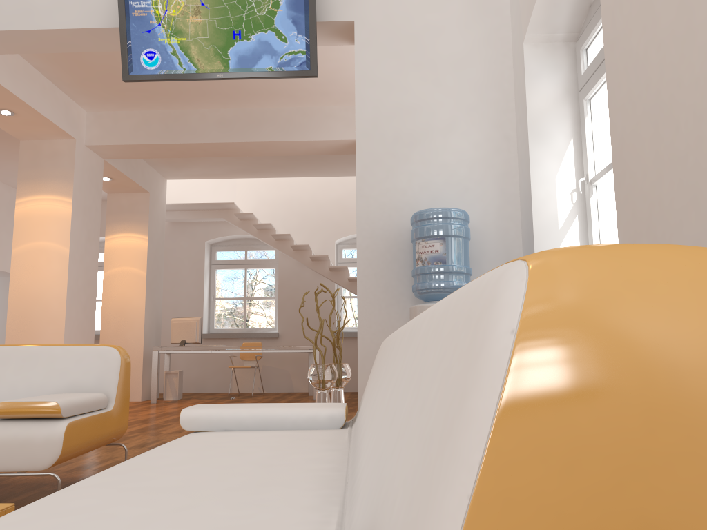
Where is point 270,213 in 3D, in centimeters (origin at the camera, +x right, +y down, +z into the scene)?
(-147, -91, 1082)

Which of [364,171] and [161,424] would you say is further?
[161,424]

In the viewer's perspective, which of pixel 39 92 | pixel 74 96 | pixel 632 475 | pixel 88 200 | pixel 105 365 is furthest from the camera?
pixel 88 200

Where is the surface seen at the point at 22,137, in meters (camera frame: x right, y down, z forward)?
(-3.62, -1.39, 6.69)

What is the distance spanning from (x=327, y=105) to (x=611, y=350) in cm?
687

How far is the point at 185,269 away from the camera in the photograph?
10.7 meters

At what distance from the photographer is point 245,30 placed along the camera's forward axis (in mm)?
4290

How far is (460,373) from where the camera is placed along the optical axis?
364 millimetres

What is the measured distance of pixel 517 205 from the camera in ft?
13.7

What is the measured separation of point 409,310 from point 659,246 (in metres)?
3.51

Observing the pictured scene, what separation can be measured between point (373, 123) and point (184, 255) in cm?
722

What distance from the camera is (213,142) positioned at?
690 centimetres

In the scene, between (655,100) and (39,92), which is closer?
(655,100)

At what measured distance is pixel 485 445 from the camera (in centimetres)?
29

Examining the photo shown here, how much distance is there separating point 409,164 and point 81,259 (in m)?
4.35

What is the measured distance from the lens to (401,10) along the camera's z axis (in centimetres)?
442

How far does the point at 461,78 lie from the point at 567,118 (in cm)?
82

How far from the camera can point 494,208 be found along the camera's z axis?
4.18 meters

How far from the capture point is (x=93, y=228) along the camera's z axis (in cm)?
714

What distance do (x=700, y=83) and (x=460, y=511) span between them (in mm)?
1983

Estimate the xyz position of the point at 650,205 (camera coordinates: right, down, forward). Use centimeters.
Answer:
(107, -22, 222)

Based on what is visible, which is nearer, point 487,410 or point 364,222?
point 487,410

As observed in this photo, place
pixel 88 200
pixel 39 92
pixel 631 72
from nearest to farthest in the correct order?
1. pixel 631 72
2. pixel 39 92
3. pixel 88 200
